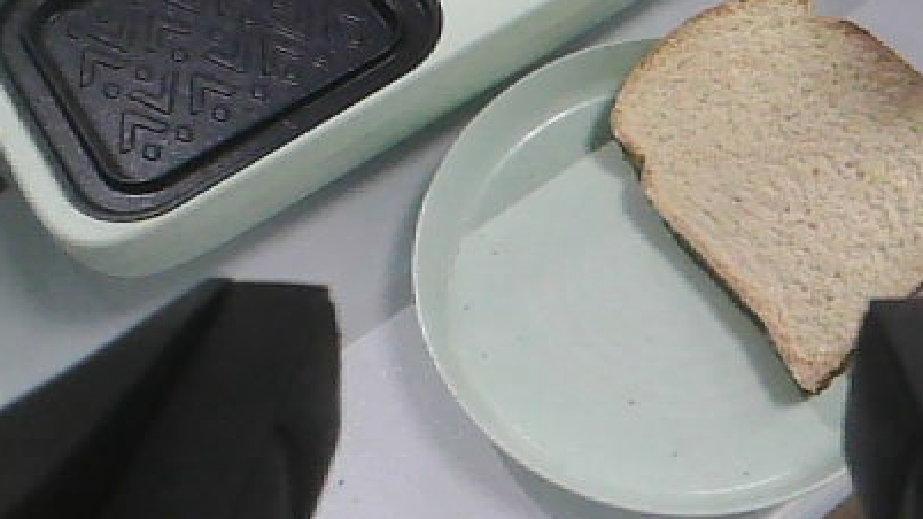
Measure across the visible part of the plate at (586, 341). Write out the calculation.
Physical size ≈ 16.7 cm
Edge pixels: (487, 105), (717, 513)
Size in pixels = sqrt((717 - 487)^2 + (513 - 105)^2) = 468 px
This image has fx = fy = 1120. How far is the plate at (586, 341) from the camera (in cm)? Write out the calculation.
Distance = focal length * physical size / size in pixels = 1120 * 16.7 / 468 = 40.0 cm
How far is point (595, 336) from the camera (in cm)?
38.8
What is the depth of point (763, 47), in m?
0.422
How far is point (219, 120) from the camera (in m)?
0.377
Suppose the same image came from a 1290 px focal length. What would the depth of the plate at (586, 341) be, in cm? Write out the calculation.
Distance = focal length * physical size / size in pixels = 1290 * 16.7 / 468 = 46.0 cm
